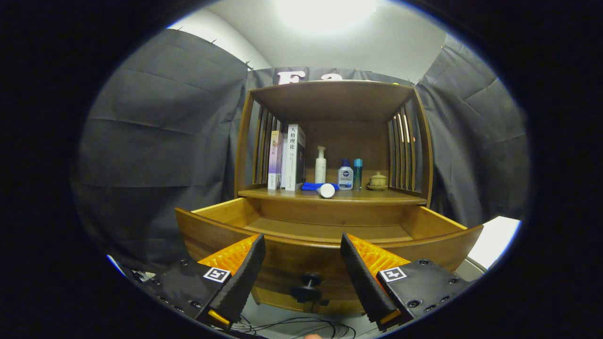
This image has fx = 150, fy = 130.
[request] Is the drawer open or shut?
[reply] Open
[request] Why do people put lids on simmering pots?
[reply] A lid keeps heat and moisture in, so food cooks faster and dries out less.
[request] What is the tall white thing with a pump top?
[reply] A pump bottle
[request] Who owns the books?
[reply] I can't tell who owns them from the photo.
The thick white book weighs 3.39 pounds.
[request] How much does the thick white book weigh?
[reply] The thick white book weighs 3.39 pounds.
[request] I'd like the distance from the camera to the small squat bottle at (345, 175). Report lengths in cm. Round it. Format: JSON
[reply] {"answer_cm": 58}
